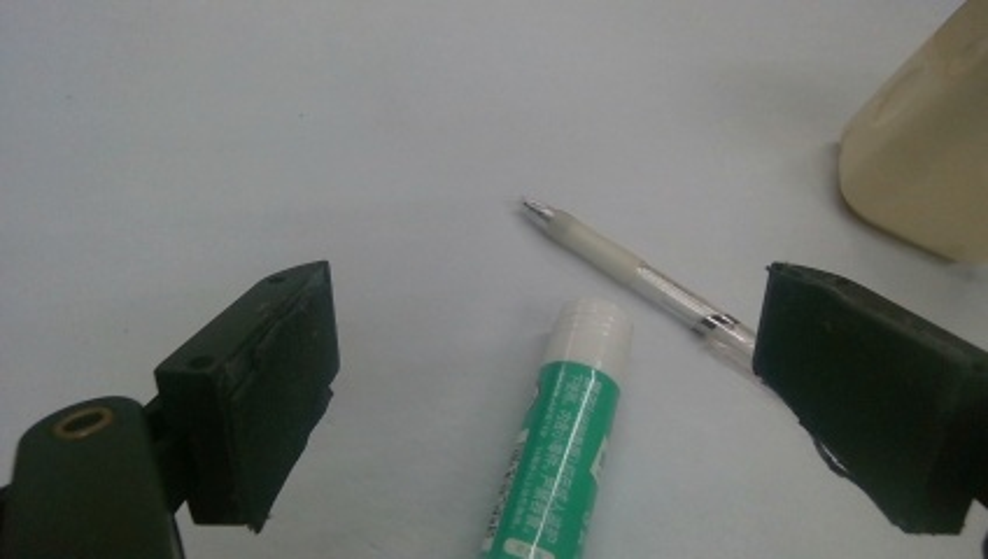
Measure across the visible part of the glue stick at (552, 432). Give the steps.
Real size ≈ 2.3 cm
Endpoints: (523, 423), (606, 448)
Size in the image = sqrt((606 - 523)^2 + (448 - 423)^2) = 87 px
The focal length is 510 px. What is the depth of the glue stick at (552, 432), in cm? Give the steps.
Depth = focal length * real size / size in the image = 510 * 2.3 / 87 = 13.5 cm
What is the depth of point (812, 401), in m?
0.082
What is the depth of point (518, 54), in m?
0.271
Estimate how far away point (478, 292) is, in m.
0.182
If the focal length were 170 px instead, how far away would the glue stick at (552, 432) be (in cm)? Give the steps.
Depth = focal length * real size / size in the image = 170 * 2.3 / 87 = 4.5 cm
